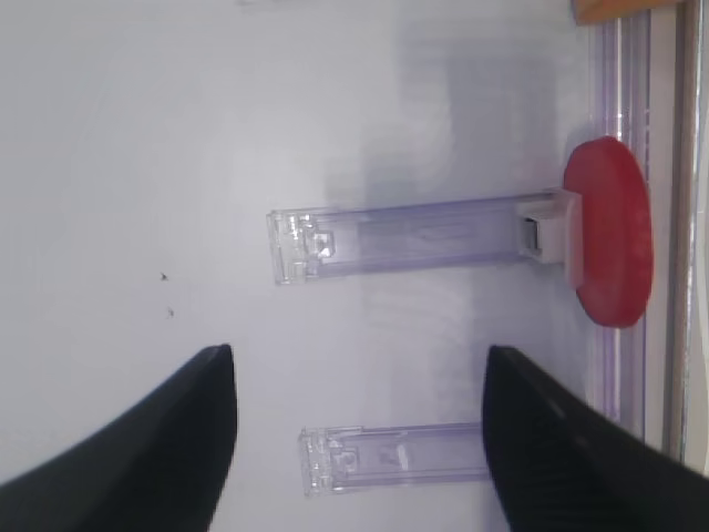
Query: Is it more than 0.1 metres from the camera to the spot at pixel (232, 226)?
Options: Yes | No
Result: Yes
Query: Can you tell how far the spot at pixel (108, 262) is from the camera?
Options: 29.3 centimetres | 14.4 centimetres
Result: 29.3 centimetres
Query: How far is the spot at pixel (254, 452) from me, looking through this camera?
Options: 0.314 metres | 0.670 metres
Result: 0.314 metres
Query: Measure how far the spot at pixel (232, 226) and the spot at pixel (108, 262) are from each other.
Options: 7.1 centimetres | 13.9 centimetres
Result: 7.1 centimetres
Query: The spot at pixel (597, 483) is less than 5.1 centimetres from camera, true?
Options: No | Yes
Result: No
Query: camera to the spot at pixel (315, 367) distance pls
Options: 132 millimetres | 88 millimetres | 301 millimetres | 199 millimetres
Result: 301 millimetres
